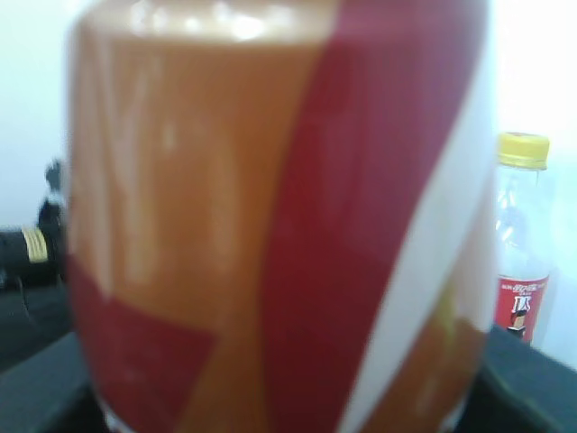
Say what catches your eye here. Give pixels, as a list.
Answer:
- cola bottle [522, 244]

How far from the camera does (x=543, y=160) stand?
198 millimetres

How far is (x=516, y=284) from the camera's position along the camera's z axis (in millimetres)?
204

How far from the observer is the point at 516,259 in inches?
8.20
